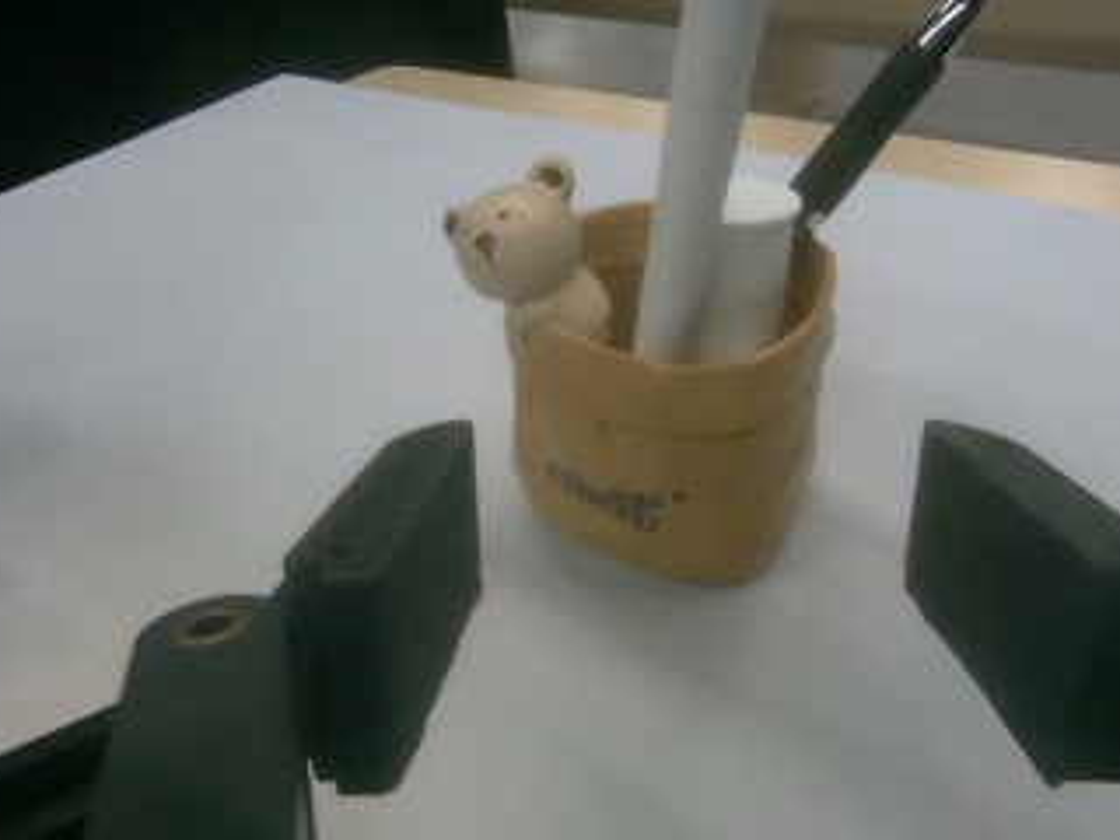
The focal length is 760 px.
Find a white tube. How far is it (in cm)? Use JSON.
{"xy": [719, 33], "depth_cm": 11.8}
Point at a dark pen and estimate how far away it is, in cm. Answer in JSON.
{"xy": [827, 176], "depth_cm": 17.0}
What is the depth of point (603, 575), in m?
0.211
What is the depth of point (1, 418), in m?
0.286
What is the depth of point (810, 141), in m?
0.457
